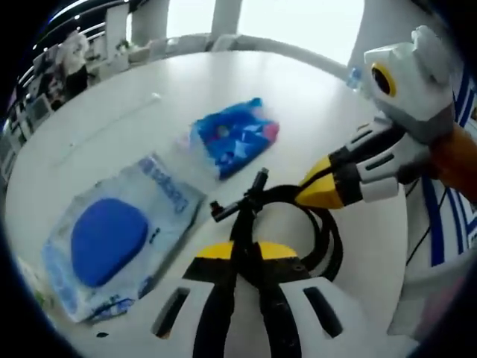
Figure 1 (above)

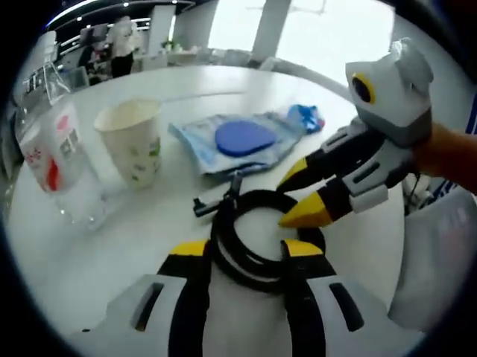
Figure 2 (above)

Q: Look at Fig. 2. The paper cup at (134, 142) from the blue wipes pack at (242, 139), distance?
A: 153 mm
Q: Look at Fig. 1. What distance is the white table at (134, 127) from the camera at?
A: 214 mm
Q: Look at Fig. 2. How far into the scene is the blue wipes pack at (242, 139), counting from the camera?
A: 227 mm
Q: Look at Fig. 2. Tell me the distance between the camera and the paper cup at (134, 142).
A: 102 mm
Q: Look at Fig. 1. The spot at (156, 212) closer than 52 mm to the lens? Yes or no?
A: No
